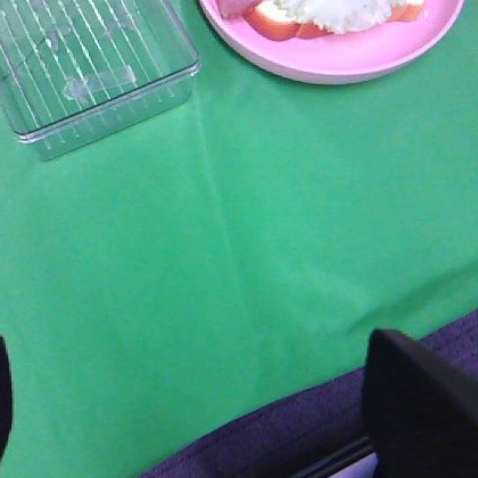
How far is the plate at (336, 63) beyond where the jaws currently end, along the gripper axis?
Approx. 13.4 inches.
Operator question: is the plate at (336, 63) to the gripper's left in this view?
no
